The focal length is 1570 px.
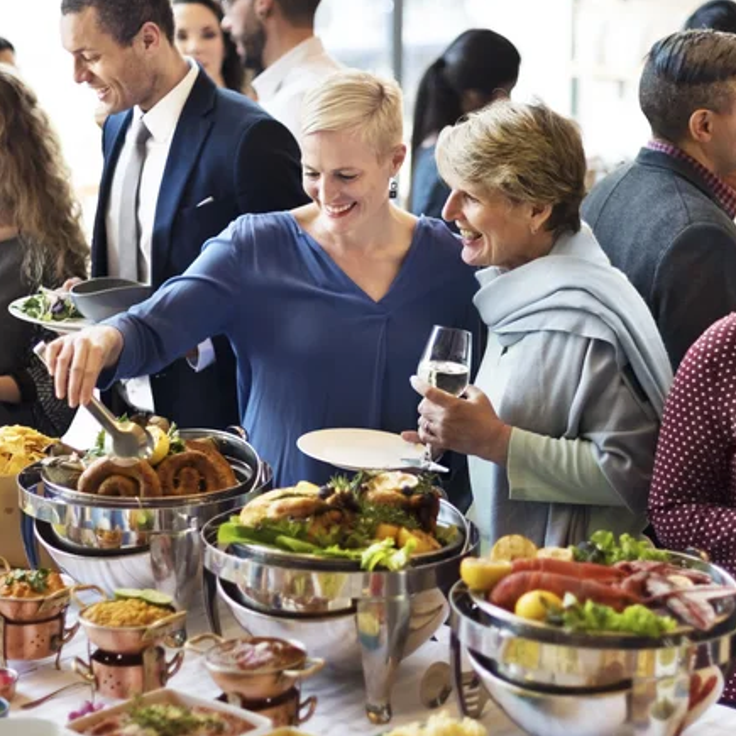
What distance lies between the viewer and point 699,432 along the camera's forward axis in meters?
2.34

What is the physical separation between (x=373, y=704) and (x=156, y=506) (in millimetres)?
464

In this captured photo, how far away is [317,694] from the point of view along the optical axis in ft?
6.96

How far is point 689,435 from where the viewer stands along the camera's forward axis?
2.34 metres

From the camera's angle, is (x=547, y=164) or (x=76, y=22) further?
(x=76, y=22)

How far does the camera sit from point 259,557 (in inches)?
80.9

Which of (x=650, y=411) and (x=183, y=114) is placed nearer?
(x=650, y=411)

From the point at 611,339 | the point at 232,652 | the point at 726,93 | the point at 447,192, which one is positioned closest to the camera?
the point at 232,652

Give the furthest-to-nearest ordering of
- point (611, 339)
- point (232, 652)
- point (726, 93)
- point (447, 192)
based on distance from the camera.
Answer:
point (447, 192)
point (726, 93)
point (611, 339)
point (232, 652)

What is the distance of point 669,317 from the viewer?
2963mm

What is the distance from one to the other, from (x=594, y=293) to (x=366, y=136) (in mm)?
501

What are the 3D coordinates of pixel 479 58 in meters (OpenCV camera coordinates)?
(0.30, -0.82, 4.13)

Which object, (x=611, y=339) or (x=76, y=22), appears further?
(x=76, y=22)

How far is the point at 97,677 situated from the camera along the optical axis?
2.06m

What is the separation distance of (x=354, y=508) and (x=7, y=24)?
6160 millimetres

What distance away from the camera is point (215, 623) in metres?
2.25

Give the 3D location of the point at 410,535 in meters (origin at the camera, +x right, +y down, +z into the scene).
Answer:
(0.06, 0.23, 2.12)

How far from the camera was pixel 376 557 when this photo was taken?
2.03 metres

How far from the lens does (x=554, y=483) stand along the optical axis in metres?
2.50

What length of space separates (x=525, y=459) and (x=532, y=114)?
22.6 inches

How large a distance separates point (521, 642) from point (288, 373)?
115 cm

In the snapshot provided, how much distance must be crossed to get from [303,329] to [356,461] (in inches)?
20.6

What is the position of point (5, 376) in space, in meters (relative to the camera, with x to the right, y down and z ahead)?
(-0.79, 0.02, 3.45)
